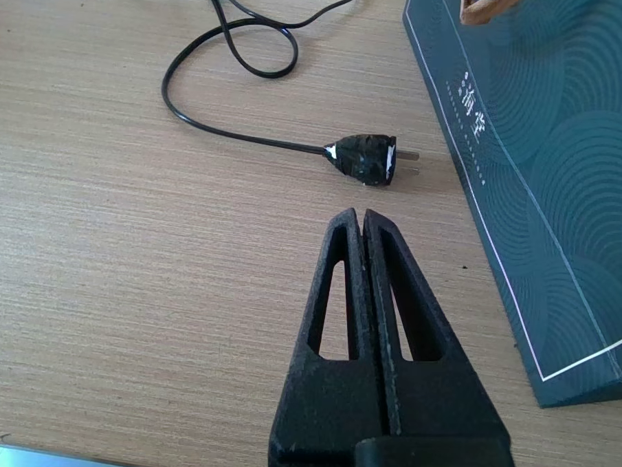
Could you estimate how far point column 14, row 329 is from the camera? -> I'd estimate 21.6 cm.
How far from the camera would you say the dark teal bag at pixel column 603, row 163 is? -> Somewhere near 15.4 cm.
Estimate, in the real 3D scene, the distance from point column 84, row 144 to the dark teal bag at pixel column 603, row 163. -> 27.7 cm
